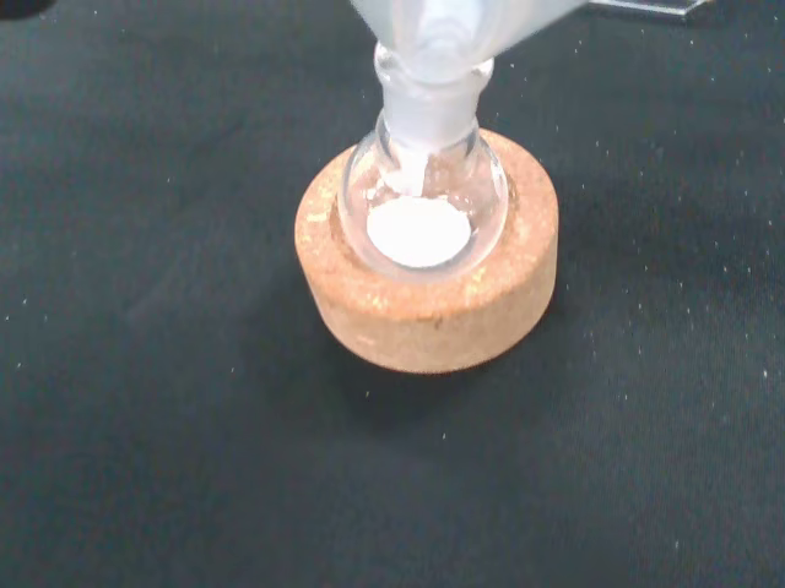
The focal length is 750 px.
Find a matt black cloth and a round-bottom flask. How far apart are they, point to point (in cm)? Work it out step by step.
Matt black cloth: at (147, 464), depth ≈ 21.8 cm
Round-bottom flask: at (423, 203), depth ≈ 21.0 cm
Gap across the image ≈ 10.9 cm
Depth gap = 21.8 - 21.0 = 0.8 cm
Total distance = sqrt(gap across the image^2 + depth gap^2) = sqrt(10.9^2 + 0.8^2) = 10.9 cm
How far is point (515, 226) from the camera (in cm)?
21.4
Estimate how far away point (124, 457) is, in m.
0.221
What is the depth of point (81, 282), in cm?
26.4
